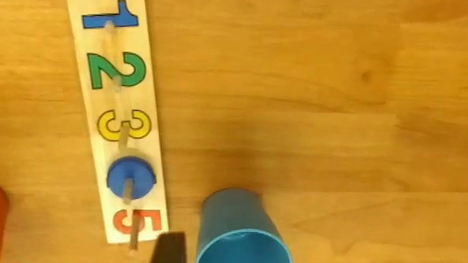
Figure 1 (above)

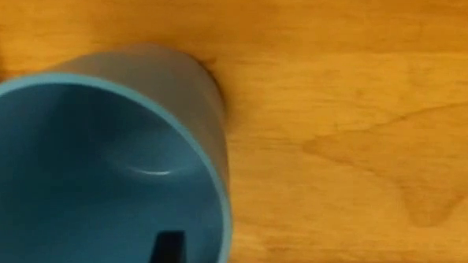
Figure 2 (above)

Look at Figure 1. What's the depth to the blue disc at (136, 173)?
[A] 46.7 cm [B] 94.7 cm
A
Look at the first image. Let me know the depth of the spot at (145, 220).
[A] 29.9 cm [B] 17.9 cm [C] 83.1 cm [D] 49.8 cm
D
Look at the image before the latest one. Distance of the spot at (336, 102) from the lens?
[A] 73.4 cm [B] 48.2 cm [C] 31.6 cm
B
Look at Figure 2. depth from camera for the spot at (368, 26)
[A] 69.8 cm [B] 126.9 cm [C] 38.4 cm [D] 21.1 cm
D
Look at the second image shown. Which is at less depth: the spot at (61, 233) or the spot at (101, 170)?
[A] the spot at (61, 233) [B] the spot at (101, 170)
A
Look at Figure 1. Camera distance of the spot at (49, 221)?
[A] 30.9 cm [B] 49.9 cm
B
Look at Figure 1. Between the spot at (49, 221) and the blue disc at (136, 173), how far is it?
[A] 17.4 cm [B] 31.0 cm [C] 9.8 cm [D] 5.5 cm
C
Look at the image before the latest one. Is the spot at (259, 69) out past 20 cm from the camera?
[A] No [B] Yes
B
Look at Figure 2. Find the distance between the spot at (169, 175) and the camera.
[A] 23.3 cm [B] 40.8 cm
A
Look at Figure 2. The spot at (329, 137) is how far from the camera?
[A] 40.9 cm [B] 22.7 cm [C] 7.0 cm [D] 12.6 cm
B
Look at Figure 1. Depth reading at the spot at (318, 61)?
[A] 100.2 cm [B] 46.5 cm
B
